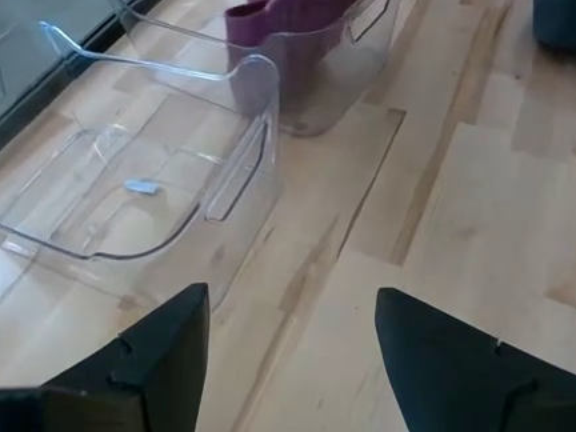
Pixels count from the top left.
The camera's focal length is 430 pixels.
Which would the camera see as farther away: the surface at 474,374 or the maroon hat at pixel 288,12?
the maroon hat at pixel 288,12
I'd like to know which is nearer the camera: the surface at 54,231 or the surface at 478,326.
the surface at 478,326
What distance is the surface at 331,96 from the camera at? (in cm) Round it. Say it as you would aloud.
forty-one centimetres
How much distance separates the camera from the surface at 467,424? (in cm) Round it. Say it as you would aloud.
seven centimetres
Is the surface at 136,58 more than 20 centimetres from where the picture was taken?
yes
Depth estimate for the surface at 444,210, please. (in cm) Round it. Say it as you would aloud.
thirty-three centimetres
